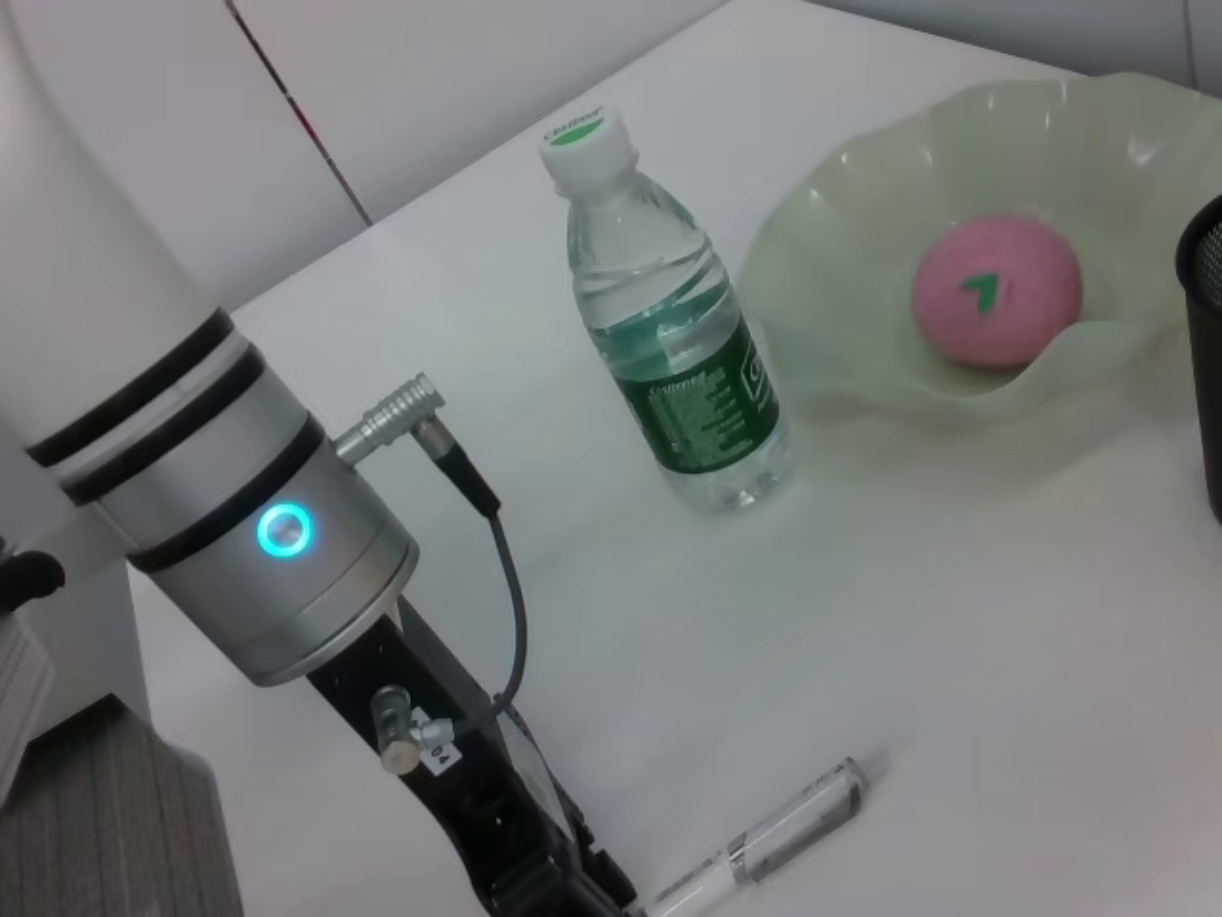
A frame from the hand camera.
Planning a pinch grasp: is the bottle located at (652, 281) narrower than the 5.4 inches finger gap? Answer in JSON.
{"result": true}
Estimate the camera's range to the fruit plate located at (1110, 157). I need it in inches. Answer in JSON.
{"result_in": 20.9}
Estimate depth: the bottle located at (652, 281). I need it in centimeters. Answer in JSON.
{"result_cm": 43.5}
